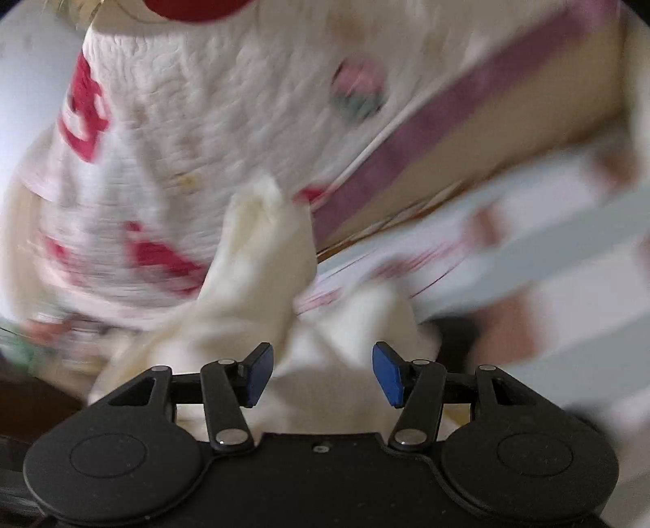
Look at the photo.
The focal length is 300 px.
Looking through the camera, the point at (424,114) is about thirty centimetres away.
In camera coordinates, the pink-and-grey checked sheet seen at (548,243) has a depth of twenty-four centimetres.
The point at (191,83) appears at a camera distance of thirty centimetres.
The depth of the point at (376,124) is thirty-two centimetres.
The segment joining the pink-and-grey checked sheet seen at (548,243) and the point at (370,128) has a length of twenty-four centimetres.
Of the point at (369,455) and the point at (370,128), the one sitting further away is the point at (370,128).
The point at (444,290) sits thirty-one centimetres from the camera.
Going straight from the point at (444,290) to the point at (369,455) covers twenty-nine centimetres.
